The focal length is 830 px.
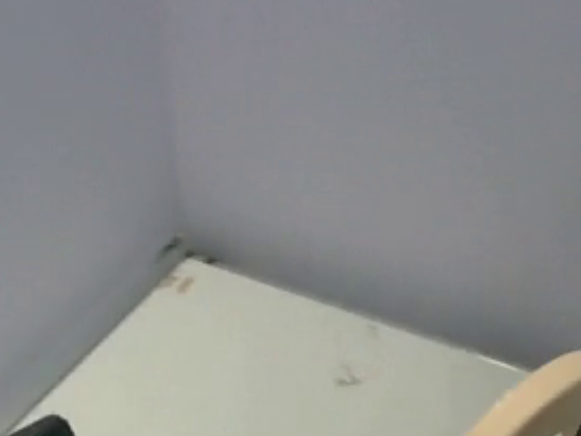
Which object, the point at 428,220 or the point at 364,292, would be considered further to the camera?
the point at 364,292

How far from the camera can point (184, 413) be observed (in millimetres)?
812

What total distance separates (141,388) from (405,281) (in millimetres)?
315

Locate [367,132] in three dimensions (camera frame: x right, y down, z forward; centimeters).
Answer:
(8.0, -8.6, 87.2)

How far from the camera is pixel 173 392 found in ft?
2.74

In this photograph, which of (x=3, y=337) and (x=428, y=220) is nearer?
(x=3, y=337)

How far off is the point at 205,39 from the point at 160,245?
0.26 m

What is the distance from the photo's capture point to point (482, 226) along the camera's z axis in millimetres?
855

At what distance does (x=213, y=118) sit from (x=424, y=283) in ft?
0.98

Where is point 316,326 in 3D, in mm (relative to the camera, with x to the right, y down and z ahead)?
(29, 121, 916)

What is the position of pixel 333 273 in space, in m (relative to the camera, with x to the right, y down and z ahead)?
(0.051, 0.067, 0.986)

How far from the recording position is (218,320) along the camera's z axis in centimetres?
92.6

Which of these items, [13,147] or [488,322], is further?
[488,322]

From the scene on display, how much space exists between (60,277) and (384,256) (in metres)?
0.35

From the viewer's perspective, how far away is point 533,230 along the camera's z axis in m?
0.83

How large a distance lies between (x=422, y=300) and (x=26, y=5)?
1.636 feet

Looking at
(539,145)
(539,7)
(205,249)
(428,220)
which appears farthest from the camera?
(205,249)

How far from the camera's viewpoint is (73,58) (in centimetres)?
81.7

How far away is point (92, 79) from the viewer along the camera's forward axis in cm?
84.7

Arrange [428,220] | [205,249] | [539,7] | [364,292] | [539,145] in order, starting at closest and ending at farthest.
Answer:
[539,7] → [539,145] → [428,220] → [364,292] → [205,249]

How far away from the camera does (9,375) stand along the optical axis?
32.87 inches

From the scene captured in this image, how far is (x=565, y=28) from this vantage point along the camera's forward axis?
722 mm

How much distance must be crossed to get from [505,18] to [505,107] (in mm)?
82
